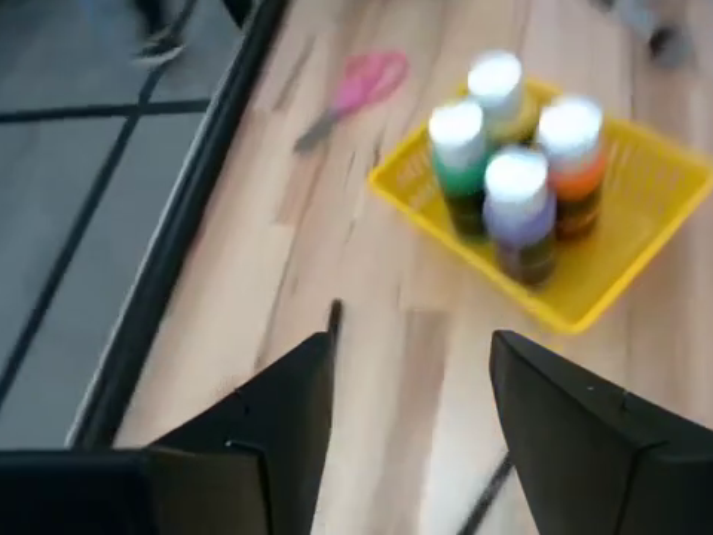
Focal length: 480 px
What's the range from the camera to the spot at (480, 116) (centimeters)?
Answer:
approx. 23.1 cm
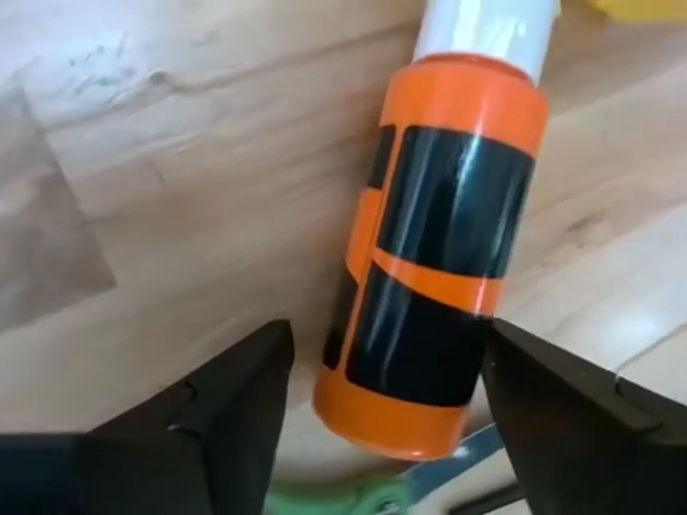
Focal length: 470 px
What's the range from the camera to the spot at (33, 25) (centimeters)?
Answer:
approx. 8.5 cm
